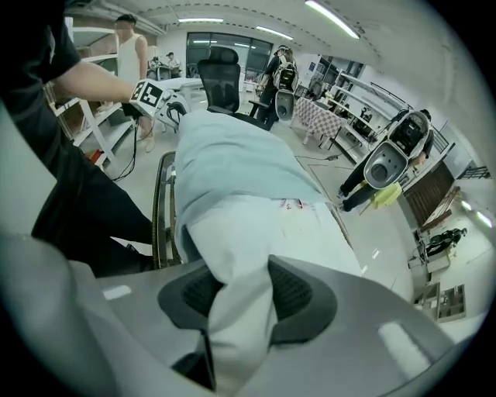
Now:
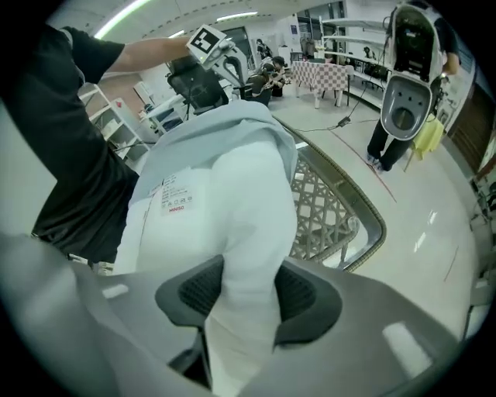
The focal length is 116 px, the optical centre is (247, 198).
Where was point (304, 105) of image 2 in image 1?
[293, 137]
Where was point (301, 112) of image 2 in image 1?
[289, 143]
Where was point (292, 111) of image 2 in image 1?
[282, 138]
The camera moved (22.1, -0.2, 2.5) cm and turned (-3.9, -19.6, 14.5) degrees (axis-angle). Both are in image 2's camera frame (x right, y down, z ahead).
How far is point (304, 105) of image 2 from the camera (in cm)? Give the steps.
In image 1: (293, 137)
Lens distortion: too large to triangulate
Depth by eye ~ 171.3 cm
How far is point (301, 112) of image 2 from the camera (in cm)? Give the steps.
In image 1: (289, 143)
Lens distortion: too large to triangulate
Depth by eye ~ 158.8 cm
